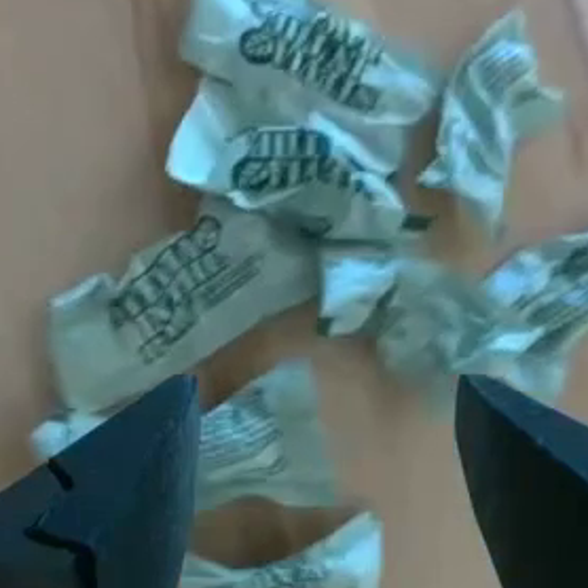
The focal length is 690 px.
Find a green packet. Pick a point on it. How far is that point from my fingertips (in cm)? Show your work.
Where the fingertips would meet: pixel (345, 412), depth ≈ 10.9 cm
Green packet: pixel (276, 163), depth ≈ 14.2 cm
Forward = object depth − fingertip depth = 14.2 − 10.9 = 3.3 cm
Right of the fingertips ≈ -1.1 cm
Down from the fingertips ≈ -4.5 cm
Straight-line distance = √(forward² + right² + down²) = √(3.3² + (-1.1)² + (-4.5)²) = 5.7 cm
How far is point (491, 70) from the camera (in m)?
0.154
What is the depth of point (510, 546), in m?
0.090
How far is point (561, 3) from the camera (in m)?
0.171
